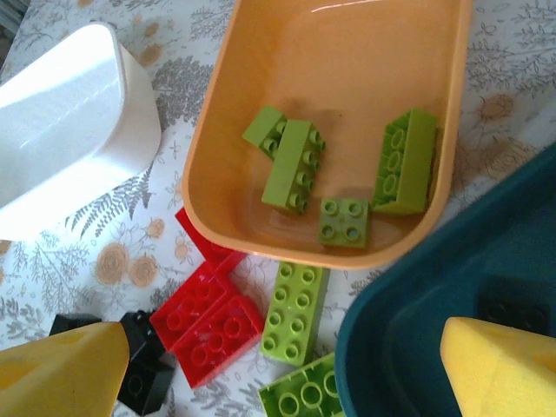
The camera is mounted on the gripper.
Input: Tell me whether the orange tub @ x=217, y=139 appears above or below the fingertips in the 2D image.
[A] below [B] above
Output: [B]
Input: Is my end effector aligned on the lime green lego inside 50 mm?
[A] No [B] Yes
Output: [A]
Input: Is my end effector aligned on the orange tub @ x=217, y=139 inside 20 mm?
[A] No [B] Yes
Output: [A]
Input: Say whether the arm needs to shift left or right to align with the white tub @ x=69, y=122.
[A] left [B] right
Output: [A]
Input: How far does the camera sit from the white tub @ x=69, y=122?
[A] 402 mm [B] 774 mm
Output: [A]
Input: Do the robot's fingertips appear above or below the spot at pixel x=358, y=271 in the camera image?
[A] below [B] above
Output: [A]
